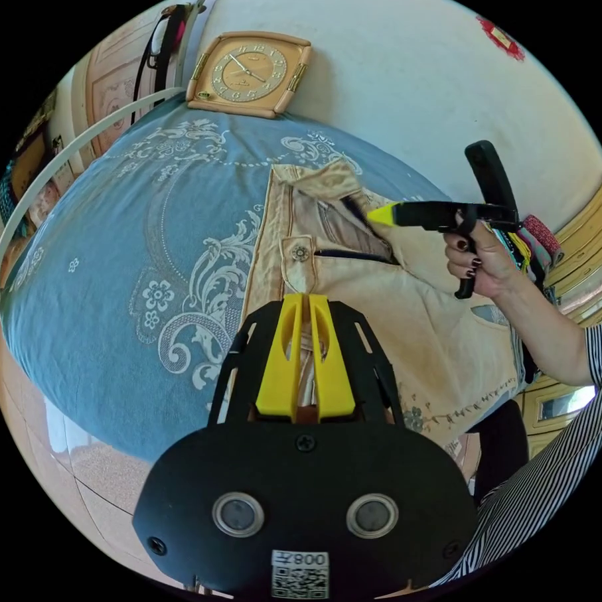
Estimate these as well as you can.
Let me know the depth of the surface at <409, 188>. The surface at <409, 188> sits about 0.625 metres away.
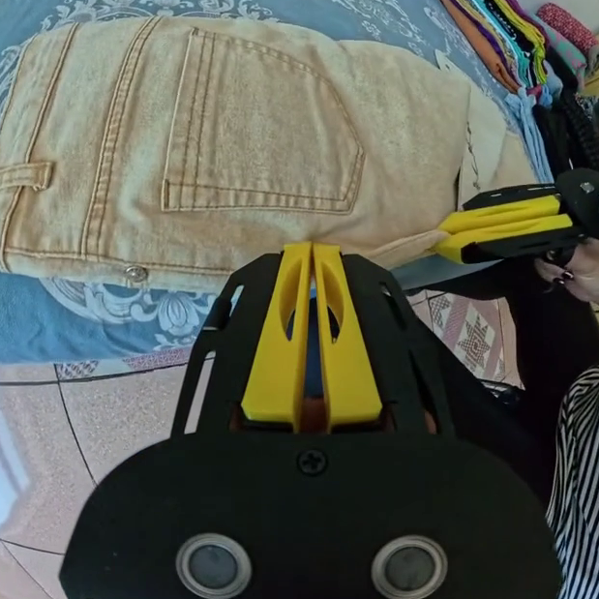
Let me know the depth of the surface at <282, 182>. The surface at <282, 182> sits about 0.211 metres away.
